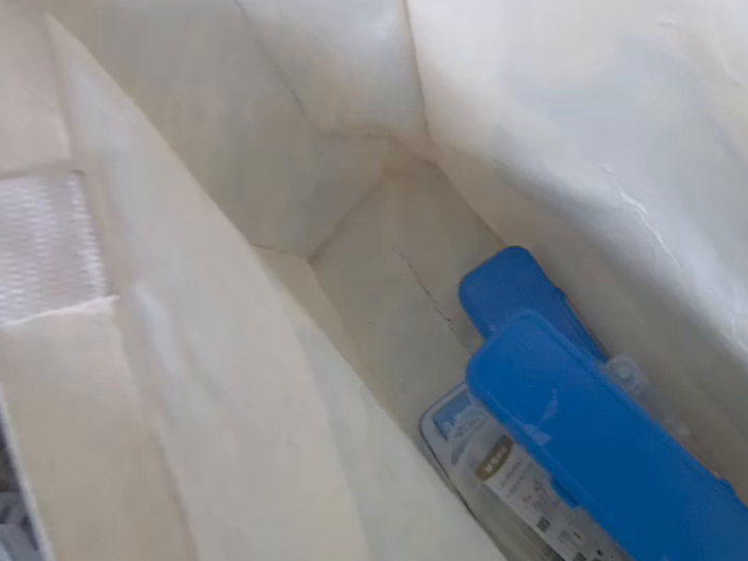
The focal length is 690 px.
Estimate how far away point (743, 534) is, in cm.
29.8
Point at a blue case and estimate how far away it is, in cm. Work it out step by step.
Location: (631, 478)
Edge pixels: (585, 509), (664, 429)
Size in pixels = √((664 - 585)² + (509 - 429)²) = 112 px
Real size ≈ 4.9 cm
Depth = focal length × real size / size in pixels = 690 × 4.9 / 112 = 30.2 cm
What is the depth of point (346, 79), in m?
0.35
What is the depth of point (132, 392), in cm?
16.9
